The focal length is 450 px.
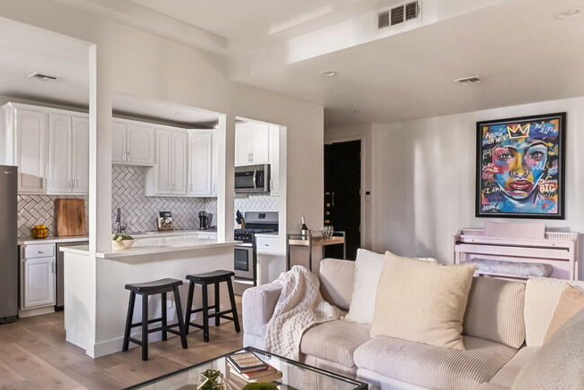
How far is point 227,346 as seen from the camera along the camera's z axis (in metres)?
3.63

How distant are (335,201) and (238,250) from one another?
6.82ft

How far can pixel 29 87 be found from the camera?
481cm

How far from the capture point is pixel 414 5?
10.3ft

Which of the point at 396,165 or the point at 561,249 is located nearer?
the point at 561,249

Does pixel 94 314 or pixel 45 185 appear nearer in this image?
pixel 94 314

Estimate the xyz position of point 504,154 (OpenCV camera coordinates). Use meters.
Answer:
(2.68, -0.51, 5.73)

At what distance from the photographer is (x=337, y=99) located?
5.33 m

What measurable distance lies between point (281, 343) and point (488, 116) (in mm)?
4518

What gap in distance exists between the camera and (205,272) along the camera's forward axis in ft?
13.9

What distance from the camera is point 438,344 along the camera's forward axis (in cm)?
236

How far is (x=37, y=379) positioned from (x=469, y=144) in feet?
18.0

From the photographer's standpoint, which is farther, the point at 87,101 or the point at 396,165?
the point at 396,165

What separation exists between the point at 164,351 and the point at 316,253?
2.71 meters

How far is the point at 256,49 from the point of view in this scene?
4230mm

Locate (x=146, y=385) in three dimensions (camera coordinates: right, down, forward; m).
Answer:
(-0.67, 0.87, 2.02)

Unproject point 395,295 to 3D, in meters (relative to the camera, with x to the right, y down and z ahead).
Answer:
(0.58, 0.58, 2.56)

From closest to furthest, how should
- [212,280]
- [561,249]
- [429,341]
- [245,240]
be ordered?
1. [429,341]
2. [212,280]
3. [561,249]
4. [245,240]

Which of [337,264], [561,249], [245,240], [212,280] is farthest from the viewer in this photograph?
[245,240]

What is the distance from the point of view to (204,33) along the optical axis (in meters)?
4.04

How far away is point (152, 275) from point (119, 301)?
35 centimetres

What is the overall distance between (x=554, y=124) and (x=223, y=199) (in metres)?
4.00

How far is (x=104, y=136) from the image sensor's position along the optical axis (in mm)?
3559
